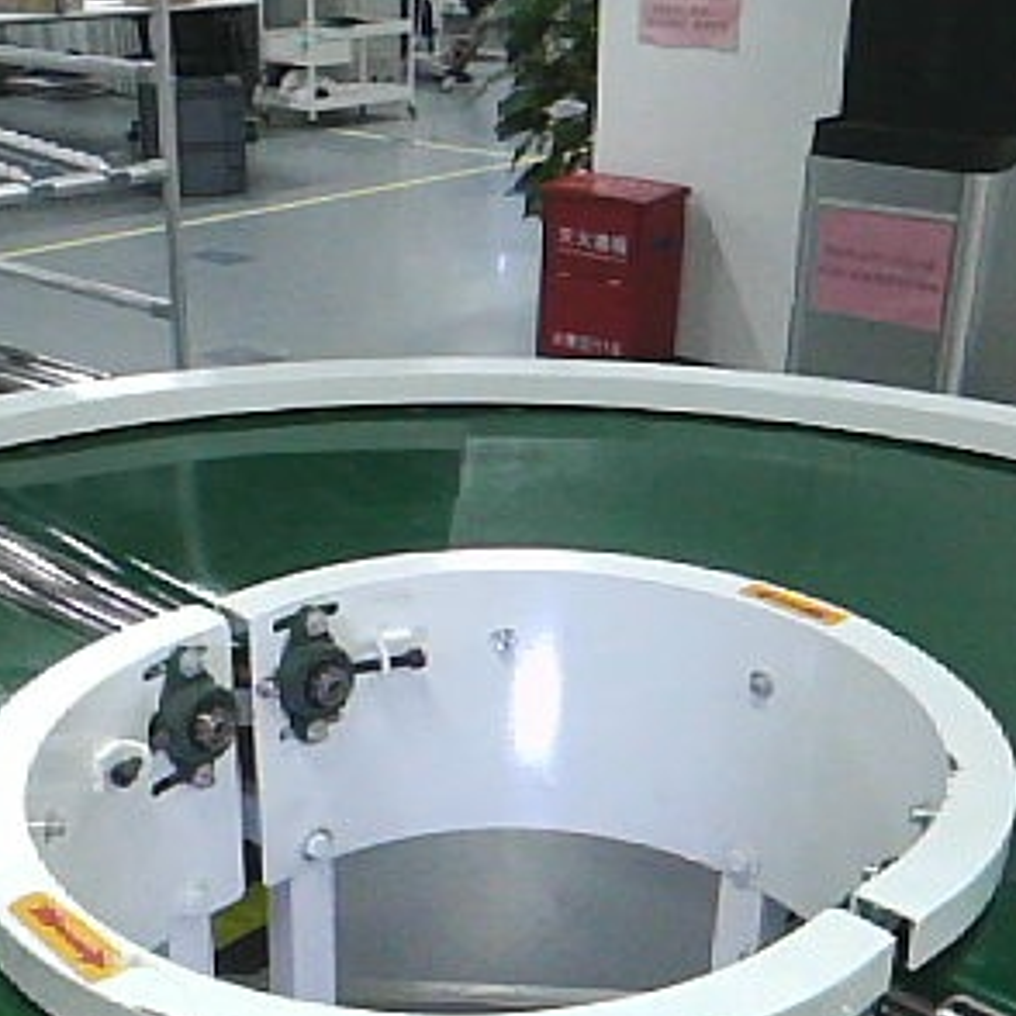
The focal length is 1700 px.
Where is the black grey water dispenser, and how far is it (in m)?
(941, 226), 3.274 m
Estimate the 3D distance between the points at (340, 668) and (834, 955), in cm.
52.3
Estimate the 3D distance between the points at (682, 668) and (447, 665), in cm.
17.9
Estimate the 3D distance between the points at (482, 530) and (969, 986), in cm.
69.3
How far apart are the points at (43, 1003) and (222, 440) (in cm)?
99.4
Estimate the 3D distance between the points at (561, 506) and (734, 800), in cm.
36.1
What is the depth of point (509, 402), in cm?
175.4
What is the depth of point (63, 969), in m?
0.829
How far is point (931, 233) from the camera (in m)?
3.252
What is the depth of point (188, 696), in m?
1.157
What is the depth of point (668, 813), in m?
1.329
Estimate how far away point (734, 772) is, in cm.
127.8
